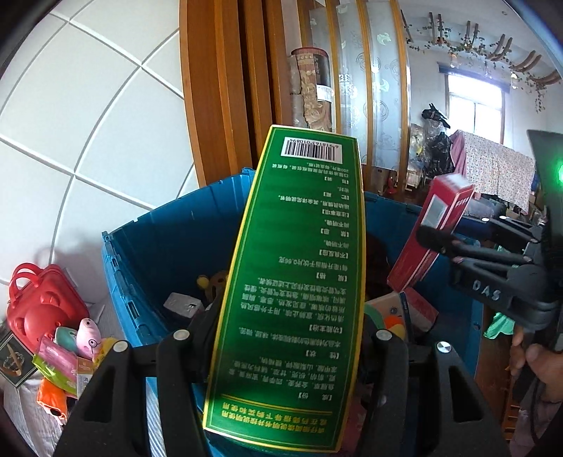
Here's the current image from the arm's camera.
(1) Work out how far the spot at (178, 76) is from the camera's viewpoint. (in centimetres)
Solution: 55.3cm, roughly.
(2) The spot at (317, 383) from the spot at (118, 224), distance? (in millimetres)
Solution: My estimate is 770mm.
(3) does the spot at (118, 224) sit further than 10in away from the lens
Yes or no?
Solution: yes
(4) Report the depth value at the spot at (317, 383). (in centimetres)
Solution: It's roughly 6.4cm from the lens.
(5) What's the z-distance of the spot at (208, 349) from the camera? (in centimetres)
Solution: Maybe 7.1cm.
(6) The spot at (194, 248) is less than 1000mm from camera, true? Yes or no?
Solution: yes
